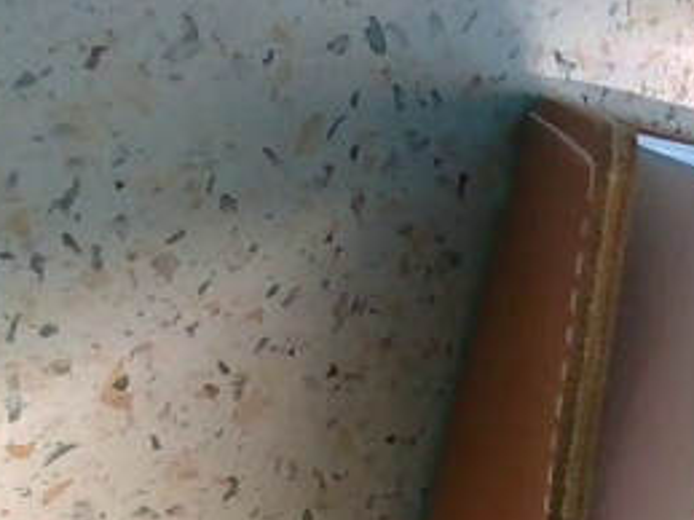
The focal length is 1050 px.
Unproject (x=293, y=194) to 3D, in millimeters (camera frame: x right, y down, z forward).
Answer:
(-6, -8, 131)

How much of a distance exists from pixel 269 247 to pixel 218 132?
17 millimetres

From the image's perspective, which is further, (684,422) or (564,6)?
(564,6)

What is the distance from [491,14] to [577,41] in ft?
0.070

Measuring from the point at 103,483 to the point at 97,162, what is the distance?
0.038 meters

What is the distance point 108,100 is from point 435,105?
0.048m

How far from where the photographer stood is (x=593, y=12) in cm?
16.0

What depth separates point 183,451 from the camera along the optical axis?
0.133 meters

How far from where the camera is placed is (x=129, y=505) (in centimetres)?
13.0

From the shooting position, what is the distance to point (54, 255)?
11.3cm

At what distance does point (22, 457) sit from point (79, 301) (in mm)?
18

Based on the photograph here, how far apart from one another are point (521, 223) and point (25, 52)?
7.2cm

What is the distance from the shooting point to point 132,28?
110 mm

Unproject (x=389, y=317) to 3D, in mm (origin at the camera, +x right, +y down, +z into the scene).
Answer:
(7, 8, 151)

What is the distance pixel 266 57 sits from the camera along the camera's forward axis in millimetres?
122

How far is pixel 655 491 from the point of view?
0.326ft

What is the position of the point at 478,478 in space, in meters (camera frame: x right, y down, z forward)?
(0.019, 0.031, 0.148)

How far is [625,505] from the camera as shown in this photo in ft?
0.329

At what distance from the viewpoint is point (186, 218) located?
0.400 ft
